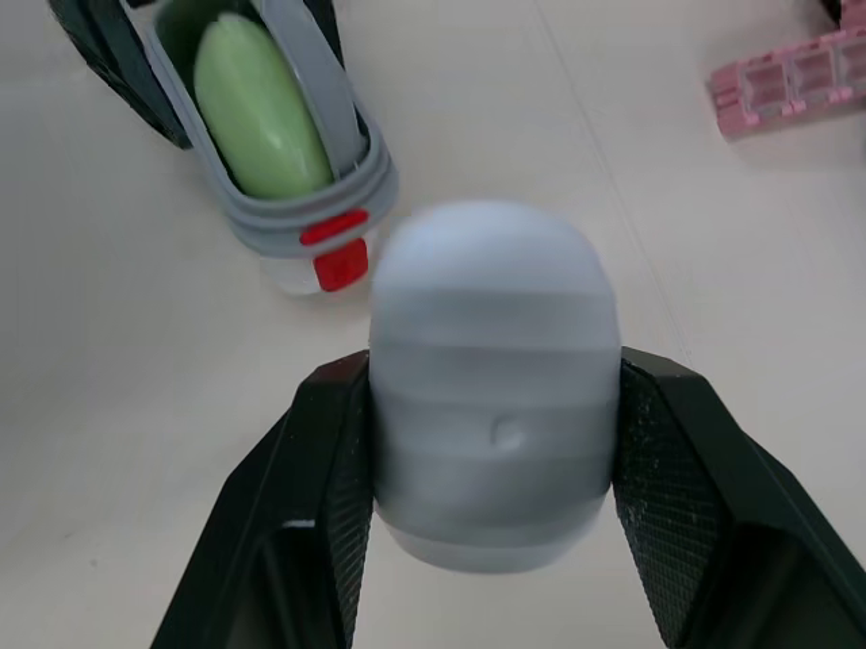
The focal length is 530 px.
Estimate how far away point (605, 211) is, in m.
0.230
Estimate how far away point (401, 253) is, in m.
0.083
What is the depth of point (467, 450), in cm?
7.7
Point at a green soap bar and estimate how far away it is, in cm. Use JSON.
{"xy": [248, 93], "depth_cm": 14.4}
